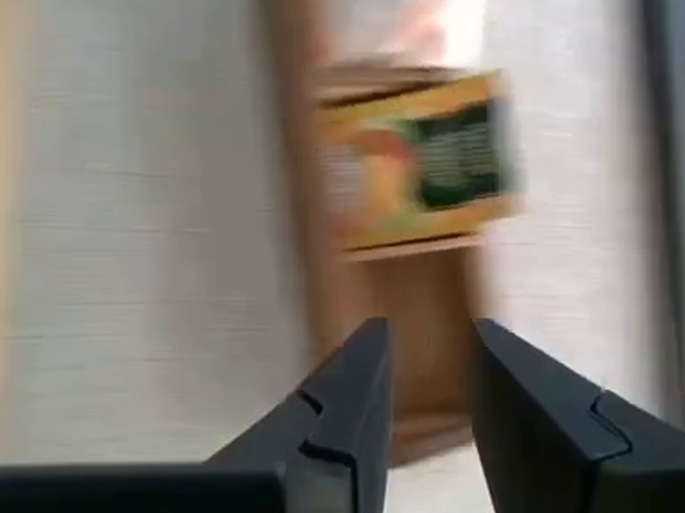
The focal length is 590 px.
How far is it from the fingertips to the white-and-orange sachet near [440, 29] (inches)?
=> 6.6 inches.
